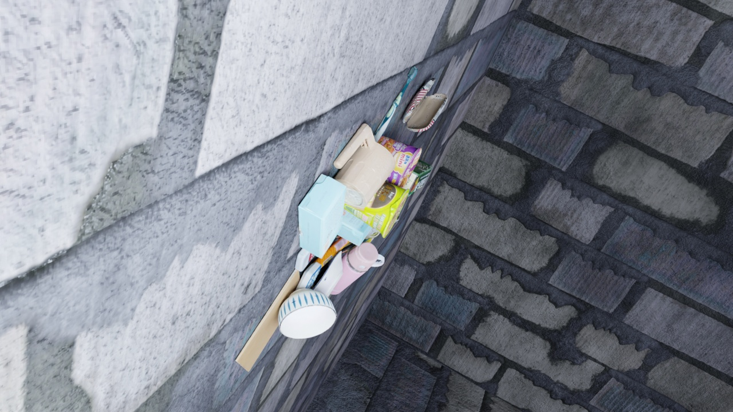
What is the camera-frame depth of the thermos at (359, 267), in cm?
129.7
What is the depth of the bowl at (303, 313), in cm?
106.5
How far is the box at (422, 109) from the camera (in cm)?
128.7
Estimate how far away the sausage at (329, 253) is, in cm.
116.9
